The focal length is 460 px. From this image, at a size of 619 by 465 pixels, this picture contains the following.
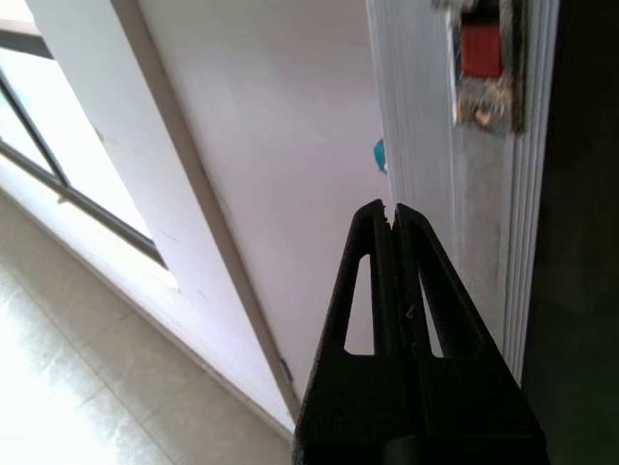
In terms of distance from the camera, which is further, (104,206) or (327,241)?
(104,206)

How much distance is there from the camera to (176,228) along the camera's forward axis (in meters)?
1.124

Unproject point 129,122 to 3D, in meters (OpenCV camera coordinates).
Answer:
(-0.356, -0.218, 0.956)

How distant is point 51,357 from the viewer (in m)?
2.137

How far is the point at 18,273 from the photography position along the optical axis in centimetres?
267.5

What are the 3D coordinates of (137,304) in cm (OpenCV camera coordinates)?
(-77.3, 32.4, 218.4)

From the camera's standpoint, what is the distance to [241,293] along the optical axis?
1.083 m

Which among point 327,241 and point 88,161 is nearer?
point 327,241

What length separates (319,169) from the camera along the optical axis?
0.630 m

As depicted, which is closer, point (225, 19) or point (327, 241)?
point (225, 19)

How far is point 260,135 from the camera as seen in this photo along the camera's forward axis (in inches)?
27.08

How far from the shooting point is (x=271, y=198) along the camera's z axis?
0.777 metres

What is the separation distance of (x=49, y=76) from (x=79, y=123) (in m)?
0.152

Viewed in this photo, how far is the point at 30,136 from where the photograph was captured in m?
2.044

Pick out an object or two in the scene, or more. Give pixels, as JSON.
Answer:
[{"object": "red latch insert", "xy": [482, 51]}]

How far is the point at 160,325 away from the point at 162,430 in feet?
1.544

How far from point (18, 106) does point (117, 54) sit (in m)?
1.461

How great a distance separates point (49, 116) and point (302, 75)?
1508 mm
